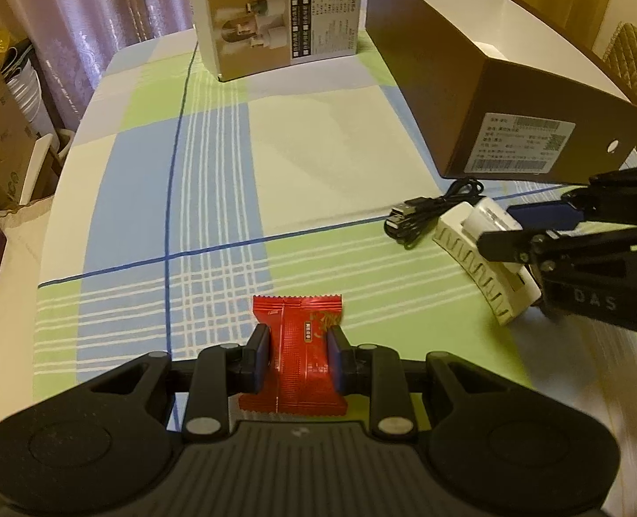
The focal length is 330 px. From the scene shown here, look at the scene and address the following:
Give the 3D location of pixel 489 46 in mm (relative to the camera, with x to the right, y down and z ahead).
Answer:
(304, -365, 428)

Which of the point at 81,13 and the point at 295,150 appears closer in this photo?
the point at 295,150

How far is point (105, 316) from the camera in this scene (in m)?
0.194

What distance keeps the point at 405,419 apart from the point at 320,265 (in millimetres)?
159

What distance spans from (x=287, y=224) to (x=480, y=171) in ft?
0.560

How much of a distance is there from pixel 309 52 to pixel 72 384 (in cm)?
41.3

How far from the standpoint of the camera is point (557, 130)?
206 mm

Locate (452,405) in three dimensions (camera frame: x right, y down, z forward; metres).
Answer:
(0.032, 0.034, 0.067)

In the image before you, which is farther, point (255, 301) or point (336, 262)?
point (336, 262)

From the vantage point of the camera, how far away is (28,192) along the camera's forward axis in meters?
0.680

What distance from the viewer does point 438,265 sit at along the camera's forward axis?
0.724ft

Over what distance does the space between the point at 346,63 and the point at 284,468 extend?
0.416 meters

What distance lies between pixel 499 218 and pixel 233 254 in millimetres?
177

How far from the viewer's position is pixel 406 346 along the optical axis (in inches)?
7.55

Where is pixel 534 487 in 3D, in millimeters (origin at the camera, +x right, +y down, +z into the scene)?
(38, 40, 37)

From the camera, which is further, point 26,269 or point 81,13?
point 81,13

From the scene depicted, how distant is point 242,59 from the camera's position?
313 mm

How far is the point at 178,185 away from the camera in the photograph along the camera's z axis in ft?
0.825

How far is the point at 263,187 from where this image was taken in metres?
0.251

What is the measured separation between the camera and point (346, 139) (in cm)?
28.1

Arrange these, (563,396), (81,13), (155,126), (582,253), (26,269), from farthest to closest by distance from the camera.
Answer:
(81,13)
(26,269)
(155,126)
(563,396)
(582,253)

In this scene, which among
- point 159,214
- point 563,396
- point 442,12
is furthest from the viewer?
point 442,12

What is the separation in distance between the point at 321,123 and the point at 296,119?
0.079 feet
